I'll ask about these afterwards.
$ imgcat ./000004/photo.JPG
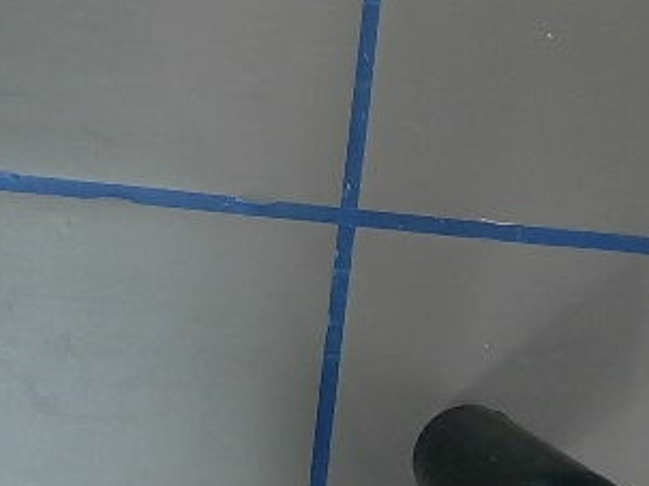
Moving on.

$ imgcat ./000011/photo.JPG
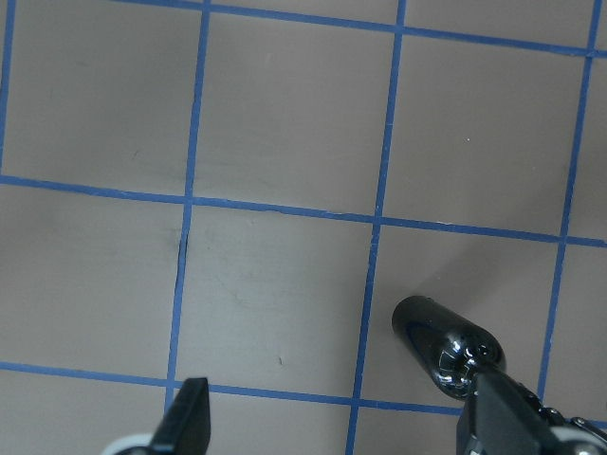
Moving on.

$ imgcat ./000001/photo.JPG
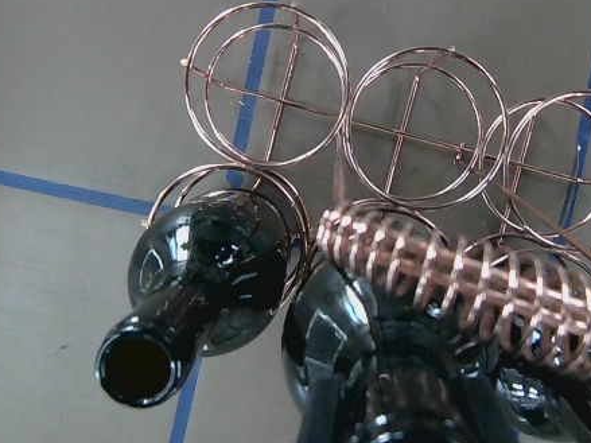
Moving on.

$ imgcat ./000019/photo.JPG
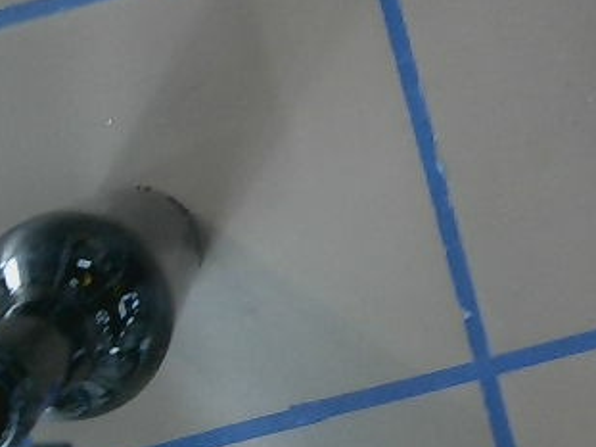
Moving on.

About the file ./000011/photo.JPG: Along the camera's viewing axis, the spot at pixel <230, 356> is 22 in out.
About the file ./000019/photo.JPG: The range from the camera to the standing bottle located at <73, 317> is 11 in.
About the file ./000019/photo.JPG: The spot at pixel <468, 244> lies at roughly 18 in from the camera.
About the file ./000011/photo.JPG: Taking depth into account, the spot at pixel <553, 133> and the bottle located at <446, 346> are 13 in apart.
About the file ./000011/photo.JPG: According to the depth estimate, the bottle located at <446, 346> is 16 in from the camera.
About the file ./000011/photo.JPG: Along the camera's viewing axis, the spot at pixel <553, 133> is 22 in out.
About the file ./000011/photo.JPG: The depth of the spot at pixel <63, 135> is 21 in.
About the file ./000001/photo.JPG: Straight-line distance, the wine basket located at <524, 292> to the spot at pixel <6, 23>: 17 in.
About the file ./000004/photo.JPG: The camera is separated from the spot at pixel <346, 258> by 22 in.
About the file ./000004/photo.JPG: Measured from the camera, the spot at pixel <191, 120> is 22 in away.
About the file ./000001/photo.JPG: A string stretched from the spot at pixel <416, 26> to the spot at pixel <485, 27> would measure 2 in.
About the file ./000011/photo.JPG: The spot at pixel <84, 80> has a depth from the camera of 21 in.
